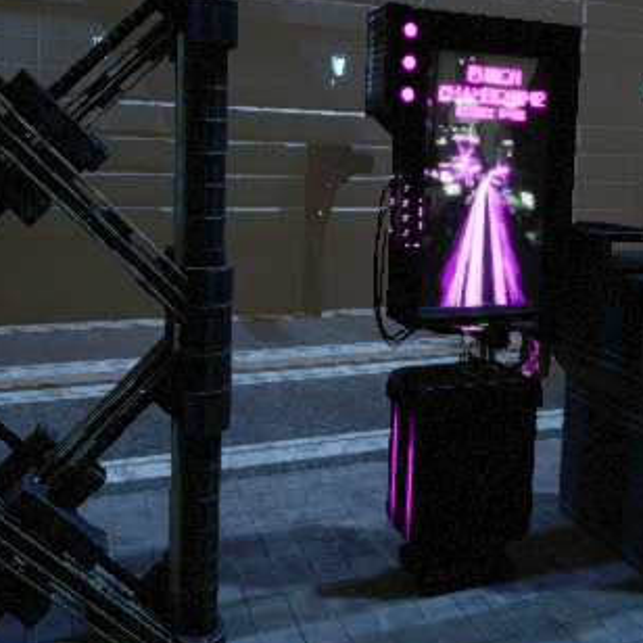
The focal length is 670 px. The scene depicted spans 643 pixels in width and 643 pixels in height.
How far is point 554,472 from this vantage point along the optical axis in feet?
34.4

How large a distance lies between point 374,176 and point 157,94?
6813 millimetres

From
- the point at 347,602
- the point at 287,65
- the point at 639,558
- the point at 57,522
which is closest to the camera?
the point at 57,522

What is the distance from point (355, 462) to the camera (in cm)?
1062

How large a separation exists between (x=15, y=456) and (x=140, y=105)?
13.1 m

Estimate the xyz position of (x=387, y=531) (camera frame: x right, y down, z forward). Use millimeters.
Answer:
(807, 2494, 8827)

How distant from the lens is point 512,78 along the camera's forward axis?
6718 mm

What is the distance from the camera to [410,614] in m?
7.37

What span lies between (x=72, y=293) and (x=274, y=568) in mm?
12195

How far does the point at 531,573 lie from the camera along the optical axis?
8100 mm

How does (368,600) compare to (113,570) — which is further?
(368,600)

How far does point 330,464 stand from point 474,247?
15.6 ft

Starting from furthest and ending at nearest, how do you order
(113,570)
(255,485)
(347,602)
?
(255,485) → (347,602) → (113,570)

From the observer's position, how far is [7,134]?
4479 millimetres

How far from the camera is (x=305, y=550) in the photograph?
27.5 ft

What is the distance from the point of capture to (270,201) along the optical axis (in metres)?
18.8

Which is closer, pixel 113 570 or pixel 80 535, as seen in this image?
pixel 80 535

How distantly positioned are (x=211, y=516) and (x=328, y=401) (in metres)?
7.38

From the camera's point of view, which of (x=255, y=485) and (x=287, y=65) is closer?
(x=255, y=485)

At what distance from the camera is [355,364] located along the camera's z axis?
15397 mm

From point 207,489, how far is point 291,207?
47.0 ft

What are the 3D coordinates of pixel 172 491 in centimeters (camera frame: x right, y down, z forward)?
(-135, 147, 639)

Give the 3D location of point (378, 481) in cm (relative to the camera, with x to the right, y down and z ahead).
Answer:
(81, 218, 1006)
